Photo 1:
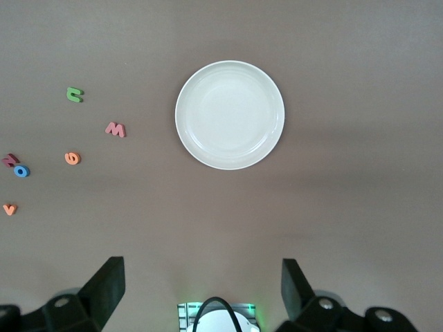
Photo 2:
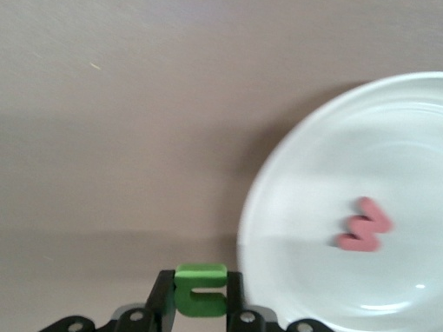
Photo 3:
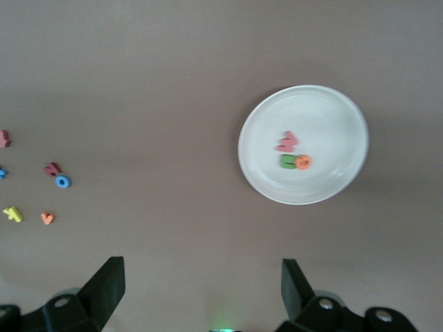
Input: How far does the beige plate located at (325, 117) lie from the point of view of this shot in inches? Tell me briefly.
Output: Depth: 16.5 in.
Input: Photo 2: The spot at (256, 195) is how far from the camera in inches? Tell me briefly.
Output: 7.4 in.
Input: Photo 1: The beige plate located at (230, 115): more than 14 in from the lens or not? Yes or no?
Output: yes
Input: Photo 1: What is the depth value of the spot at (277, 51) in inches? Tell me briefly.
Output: It's 18.5 in away.
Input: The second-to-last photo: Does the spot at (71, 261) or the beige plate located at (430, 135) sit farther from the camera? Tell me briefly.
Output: The spot at (71, 261) is the farther one.
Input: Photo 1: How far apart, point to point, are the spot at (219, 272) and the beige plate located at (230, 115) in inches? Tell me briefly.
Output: Best guess: 14.7 in.
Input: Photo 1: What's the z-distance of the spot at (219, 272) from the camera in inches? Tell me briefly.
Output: Looks like 25.1 in.
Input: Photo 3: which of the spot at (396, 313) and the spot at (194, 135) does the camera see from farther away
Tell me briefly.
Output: The spot at (194, 135) is further.
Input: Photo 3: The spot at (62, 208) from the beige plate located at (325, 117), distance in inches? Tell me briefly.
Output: Around 20.8 in.
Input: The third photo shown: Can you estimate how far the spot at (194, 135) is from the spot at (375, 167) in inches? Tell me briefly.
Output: It's about 12.2 in.
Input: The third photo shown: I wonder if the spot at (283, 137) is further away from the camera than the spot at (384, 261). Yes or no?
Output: no
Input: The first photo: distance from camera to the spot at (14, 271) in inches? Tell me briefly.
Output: Roughly 25.3 in.
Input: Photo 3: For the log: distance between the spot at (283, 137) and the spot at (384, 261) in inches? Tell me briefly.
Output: 12.9 in or so.
